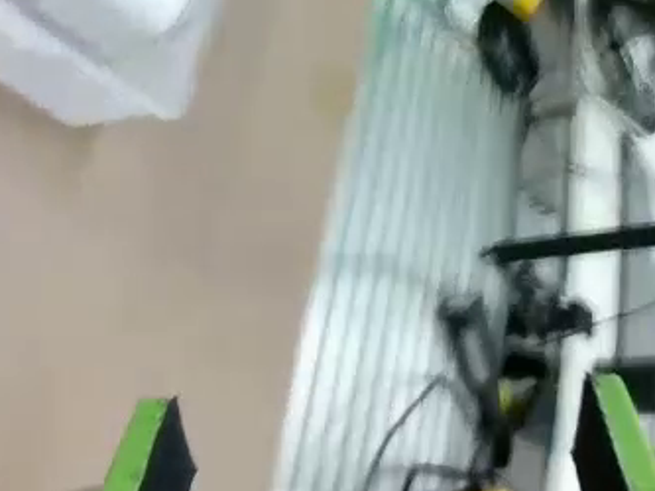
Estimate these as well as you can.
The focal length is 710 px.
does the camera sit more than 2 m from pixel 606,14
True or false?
False
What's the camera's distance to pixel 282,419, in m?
0.426 m
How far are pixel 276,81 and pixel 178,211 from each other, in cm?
12.0 cm
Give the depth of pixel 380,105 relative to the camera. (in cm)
77.2 cm
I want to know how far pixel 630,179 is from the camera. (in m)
1.086 m
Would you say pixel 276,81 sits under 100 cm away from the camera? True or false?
True
